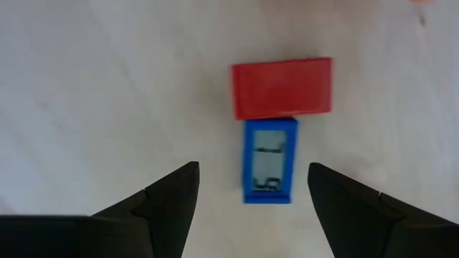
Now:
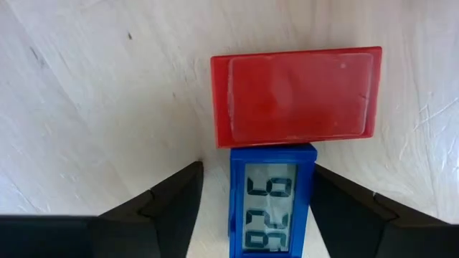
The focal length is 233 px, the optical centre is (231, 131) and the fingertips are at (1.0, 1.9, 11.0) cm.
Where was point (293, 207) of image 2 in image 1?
[284, 160]
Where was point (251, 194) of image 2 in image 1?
[257, 151]
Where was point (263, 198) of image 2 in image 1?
[265, 154]
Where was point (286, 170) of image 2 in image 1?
[279, 134]
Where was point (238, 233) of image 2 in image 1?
[248, 178]
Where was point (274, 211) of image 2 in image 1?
[272, 163]
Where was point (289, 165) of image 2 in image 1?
[280, 131]
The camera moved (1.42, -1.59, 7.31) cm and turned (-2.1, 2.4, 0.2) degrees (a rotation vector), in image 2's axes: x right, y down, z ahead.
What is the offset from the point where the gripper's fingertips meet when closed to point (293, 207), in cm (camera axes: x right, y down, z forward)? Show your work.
Same point in image 1: (284, 160)
Lens distortion: small
Corrected for the turn = (284, 160) rotated by (2.1, -2.4, -0.2) degrees = (274, 151)
Shift in y = 151 − 207 = -56 px
Pixels from centre = 151 − 131 = 20 px
Depth = (focal length × move down − pixels from centre × move ahead) / shift = (233 × (-1.59) − 20 × 7.31) / (-56) = (-370.47 − 146.2) / (-56) = -516.67 / (-56) = 9.2 cm
Right of the camera = (x − centre x) × depth / focal length = (293 − 231) × 9.2 / 233 = 2.4 cm
Down from the camera = (y − centre y) × depth / focal length = (207 − 131) × 9.2 / 233 = 3.0 cm
From the fingertips = (right, down, depth) − fingertips = (2.4, 3.0, 9.2) − (1.0, 1.9, 11.0) = (1.4, 1.1, -1.8) cm
Would closing now pinch that exact spot? yes
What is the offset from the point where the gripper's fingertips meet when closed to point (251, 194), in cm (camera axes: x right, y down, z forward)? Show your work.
Same point in image 1: (257, 151)
Lens distortion: small
Corrected for the turn = (257, 151) rotated by (2.1, -2.4, -0.2) degrees = (247, 142)
Shift in y = 142 − 194 = -52 px
Pixels from centre = 142 − 131 = 11 px
Depth = (focal length × move down − pixels from centre × move ahead) / shift = (233 × (-1.59) − 11 × 7.31) / (-52) = (-370.47 − 80.41) / (-52) = -450.88 / (-52) = 8.7 cm
Right of the camera = (x − centre x) × depth / focal length = (251 − 231) × 8.7 / 233 = 0.7 cm
Down from the camera = (y − centre y) × depth / focal length = (194 − 131) × 8.7 / 233 = 2.4 cm
From the fingertips = (right, down, depth) − fingertips = (0.7, 2.4, 8.7) − (1.0, 1.9, 11.0) = (-0.3, 0.5, -2.3) cm
Would closing now pinch that exact spot? yes
